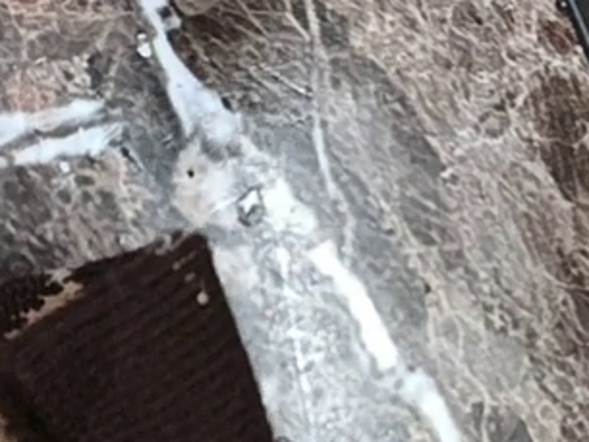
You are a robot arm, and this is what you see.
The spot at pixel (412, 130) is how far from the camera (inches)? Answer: ~4.8 inches.
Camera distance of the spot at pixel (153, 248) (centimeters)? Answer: ~9.9 centimeters.
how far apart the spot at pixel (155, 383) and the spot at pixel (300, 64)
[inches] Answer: ~2.4 inches.
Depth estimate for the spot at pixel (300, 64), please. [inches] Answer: ~4.6 inches.
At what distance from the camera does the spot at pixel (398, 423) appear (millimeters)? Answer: ~107 millimeters.
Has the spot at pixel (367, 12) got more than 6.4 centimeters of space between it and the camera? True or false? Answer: True.
